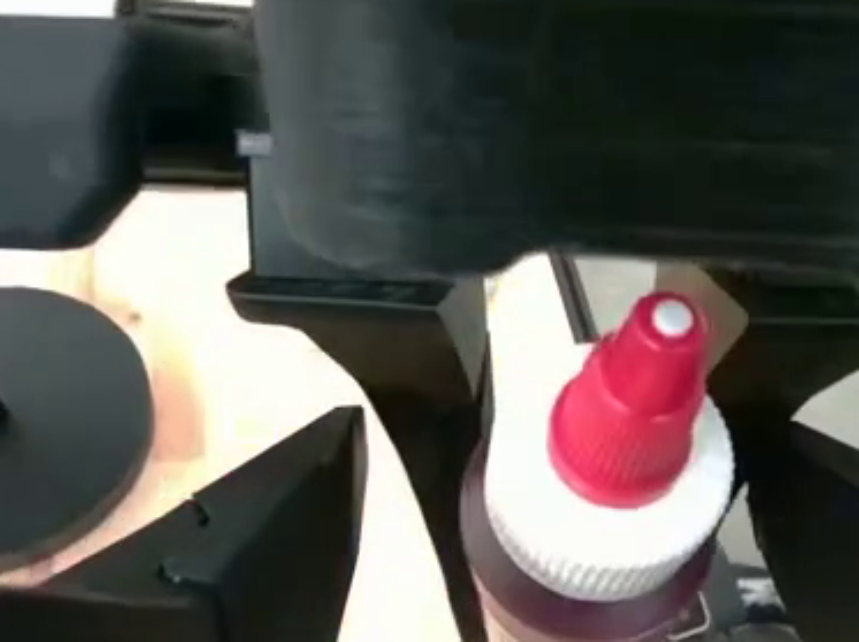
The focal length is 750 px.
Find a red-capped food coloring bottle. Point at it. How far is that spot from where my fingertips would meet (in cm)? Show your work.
Where the fingertips would meet: pixel (566, 443), depth ≈ 11.0 cm
Red-capped food coloring bottle: pixel (595, 498), depth ≈ 7.7 cm
Forward = object depth - fingertip depth = 7.7 - 11.0 = -3.3 cm
Right of the fingertips ≈ 0.0 cm
Down from the fingertips ≈ 0.0 cm
Distance = sqrt(forward^2 + right^2 + down^2) = sqrt((-3.3)^2 + 0.0^2 + 0.0^2) = 3.3 cm
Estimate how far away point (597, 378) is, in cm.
7.0
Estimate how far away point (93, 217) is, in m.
0.086
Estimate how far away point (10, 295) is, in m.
0.405
